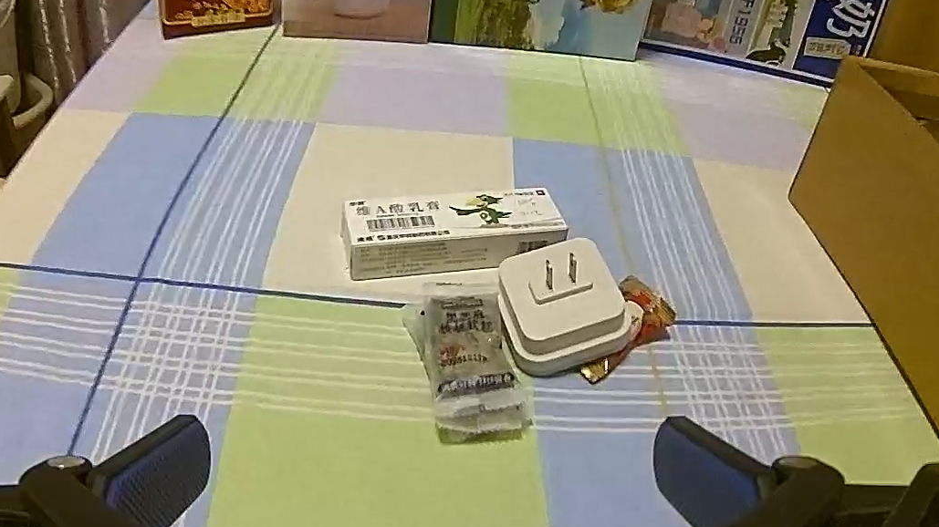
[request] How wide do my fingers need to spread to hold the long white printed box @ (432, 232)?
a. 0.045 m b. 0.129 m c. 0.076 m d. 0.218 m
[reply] a
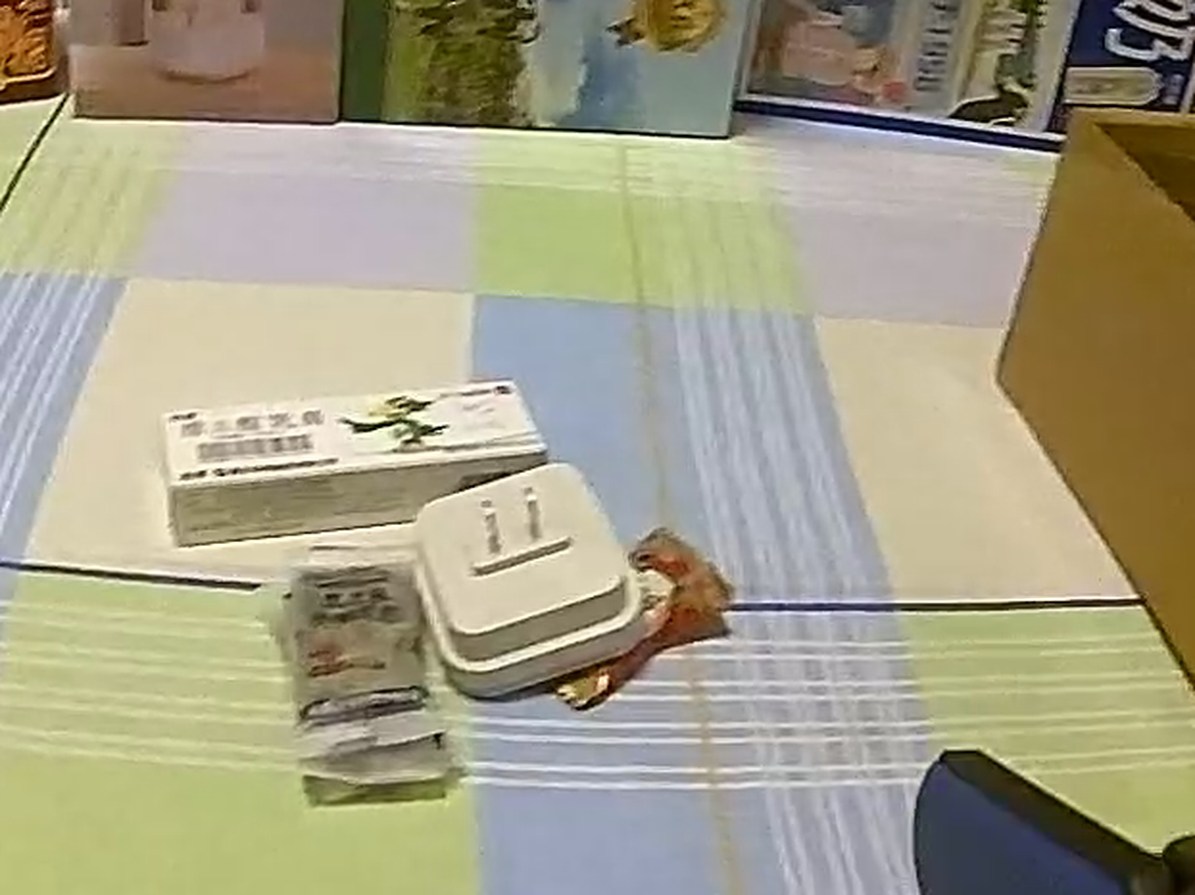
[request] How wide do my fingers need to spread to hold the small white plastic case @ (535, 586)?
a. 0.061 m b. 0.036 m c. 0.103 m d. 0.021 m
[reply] a
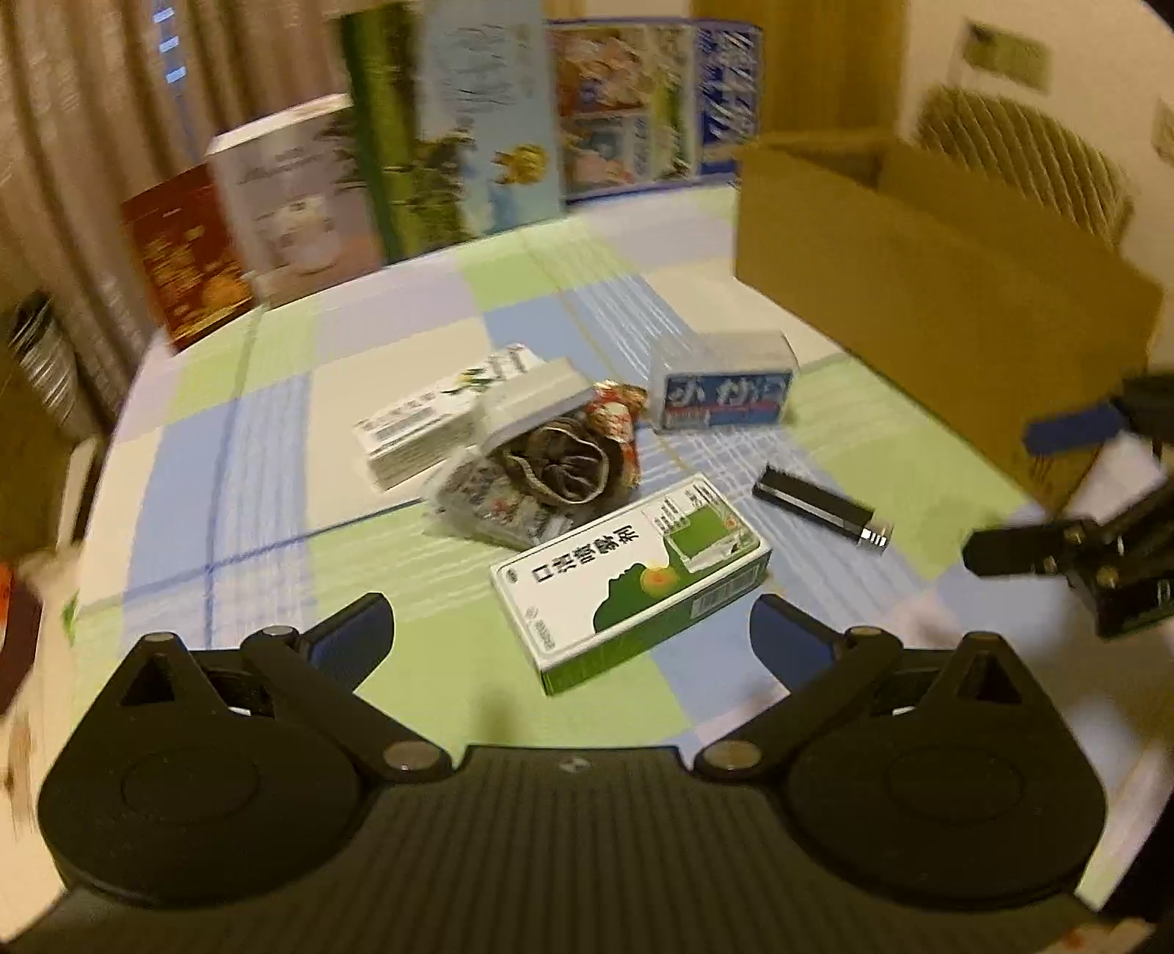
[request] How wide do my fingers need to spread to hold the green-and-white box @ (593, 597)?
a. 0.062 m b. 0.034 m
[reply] a
